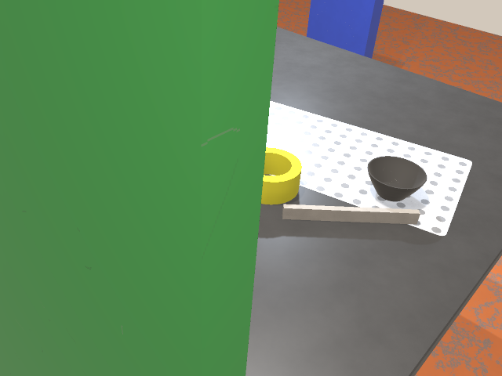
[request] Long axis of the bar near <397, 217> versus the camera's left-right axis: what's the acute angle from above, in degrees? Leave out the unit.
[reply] 1
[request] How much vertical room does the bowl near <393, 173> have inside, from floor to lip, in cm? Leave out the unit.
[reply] 4.2
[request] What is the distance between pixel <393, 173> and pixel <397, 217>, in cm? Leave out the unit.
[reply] 12.6
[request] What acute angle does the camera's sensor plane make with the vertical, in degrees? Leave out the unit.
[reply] 36
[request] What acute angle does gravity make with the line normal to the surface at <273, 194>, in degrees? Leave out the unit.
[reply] 90
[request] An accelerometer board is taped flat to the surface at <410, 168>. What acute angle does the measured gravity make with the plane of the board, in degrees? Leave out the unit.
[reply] 25
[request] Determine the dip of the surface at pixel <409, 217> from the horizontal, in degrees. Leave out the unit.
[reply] 88
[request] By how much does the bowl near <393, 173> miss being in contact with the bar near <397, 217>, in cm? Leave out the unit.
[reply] 3.2
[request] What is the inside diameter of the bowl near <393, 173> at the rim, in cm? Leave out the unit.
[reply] 10.0
